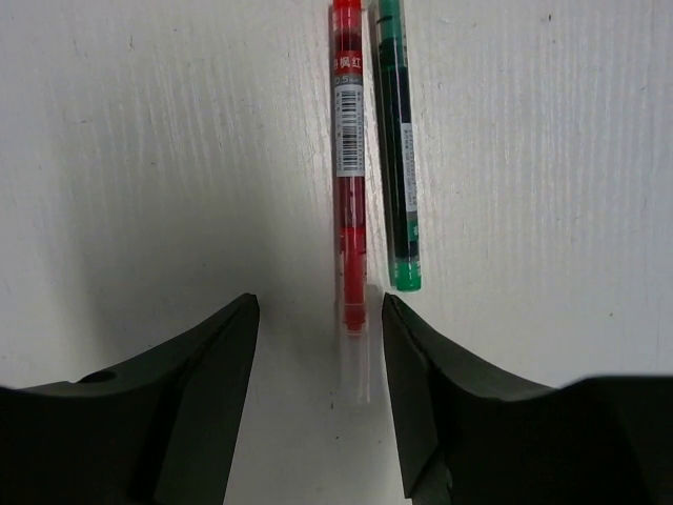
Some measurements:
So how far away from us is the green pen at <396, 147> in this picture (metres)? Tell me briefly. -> Roughly 0.141 meters.
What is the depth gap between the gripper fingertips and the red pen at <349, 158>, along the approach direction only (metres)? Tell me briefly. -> 0.034 meters from the fingertips.
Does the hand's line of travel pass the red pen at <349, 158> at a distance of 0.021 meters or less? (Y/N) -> N.
